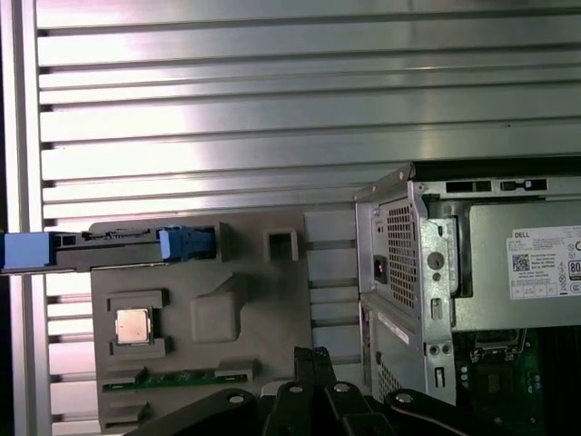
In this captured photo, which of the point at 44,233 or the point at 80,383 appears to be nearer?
the point at 44,233

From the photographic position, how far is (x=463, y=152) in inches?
14.88

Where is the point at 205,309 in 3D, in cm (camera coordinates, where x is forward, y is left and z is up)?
(22.3, 5.3, -5.4)

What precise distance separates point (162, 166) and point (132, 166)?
30mm

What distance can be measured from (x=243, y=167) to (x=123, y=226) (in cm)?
13.6

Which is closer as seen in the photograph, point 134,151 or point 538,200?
point 538,200

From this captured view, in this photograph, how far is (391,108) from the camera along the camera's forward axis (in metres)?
0.378

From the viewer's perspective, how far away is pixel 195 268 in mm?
360

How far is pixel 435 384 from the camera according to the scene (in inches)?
7.73

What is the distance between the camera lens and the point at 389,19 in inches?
14.95

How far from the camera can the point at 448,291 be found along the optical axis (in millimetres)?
199

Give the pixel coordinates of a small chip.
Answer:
(132,325)

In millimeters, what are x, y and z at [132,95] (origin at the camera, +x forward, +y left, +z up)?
(372, 165, 132)

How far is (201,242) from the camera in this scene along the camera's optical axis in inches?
11.27

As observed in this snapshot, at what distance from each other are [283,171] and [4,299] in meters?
0.329

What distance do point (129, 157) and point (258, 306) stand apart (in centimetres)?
20.3

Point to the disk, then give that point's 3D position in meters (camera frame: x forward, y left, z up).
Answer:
[110,248], at (0.212, 0.107, -0.016)

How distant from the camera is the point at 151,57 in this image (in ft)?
1.225
